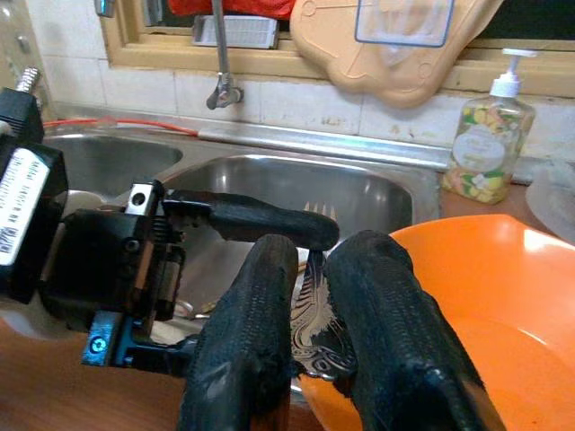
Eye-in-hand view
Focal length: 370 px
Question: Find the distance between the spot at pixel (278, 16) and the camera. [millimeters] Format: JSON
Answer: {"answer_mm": 638}

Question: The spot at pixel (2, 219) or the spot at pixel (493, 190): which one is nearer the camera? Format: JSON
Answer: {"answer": "spot at pixel (2, 219)"}

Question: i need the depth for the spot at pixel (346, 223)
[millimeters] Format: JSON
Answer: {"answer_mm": 594}

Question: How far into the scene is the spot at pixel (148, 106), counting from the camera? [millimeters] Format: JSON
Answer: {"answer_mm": 777}

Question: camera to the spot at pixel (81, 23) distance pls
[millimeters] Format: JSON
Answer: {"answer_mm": 754}

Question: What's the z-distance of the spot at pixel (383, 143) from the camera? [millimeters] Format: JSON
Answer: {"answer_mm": 614}

